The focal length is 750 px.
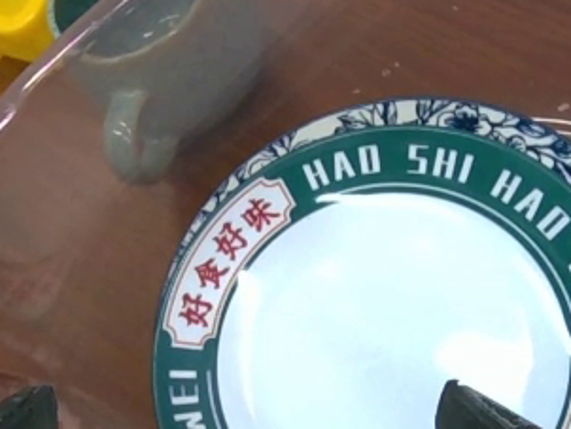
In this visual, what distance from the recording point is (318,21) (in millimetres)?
450

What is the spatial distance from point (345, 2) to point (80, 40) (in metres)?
0.22

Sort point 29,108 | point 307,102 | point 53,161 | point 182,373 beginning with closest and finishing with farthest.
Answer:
point 29,108 < point 53,161 < point 182,373 < point 307,102

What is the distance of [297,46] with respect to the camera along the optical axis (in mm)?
446

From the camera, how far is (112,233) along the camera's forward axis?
426mm

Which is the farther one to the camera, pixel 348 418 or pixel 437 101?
pixel 437 101

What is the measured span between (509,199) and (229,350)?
13.6cm

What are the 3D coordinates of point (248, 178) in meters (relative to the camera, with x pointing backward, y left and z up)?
(-0.342, 0.017, 0.016)

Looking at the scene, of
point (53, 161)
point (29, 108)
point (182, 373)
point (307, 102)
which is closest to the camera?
point (29, 108)

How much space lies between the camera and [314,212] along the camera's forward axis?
341mm

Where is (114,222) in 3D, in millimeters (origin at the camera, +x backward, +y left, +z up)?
(-429, 99, -5)

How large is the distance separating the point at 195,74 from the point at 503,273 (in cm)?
15.3

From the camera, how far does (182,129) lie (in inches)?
14.28

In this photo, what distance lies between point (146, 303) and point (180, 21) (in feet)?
0.55

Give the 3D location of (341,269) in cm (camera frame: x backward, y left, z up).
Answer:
(-33.2, -2.4, -2.5)

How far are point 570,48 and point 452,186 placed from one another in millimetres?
130

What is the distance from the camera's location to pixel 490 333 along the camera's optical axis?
30.7 cm

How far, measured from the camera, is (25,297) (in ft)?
0.97

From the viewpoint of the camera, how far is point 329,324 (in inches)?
12.80

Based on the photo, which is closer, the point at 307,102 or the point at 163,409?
the point at 163,409

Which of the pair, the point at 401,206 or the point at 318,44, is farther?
the point at 318,44

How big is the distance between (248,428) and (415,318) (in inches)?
3.37

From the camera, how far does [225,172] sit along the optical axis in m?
0.42
